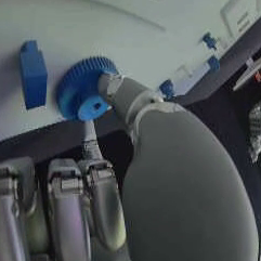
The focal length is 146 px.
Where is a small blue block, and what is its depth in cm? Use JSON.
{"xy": [34, 75], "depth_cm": 5.8}
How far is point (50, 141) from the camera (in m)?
0.182
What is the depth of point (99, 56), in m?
0.110
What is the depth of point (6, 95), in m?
0.081
